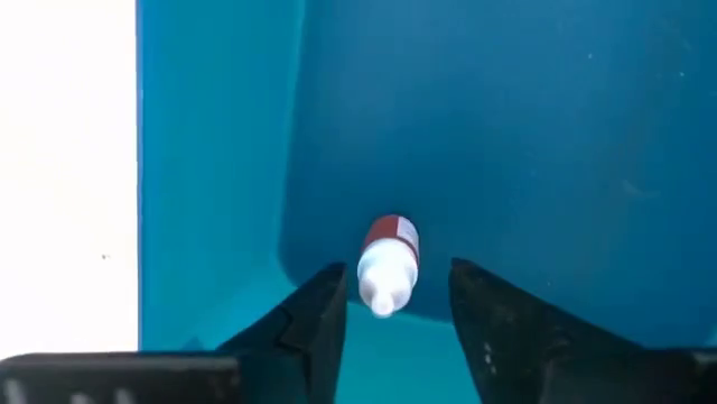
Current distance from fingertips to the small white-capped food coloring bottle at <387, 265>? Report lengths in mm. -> 15 mm.
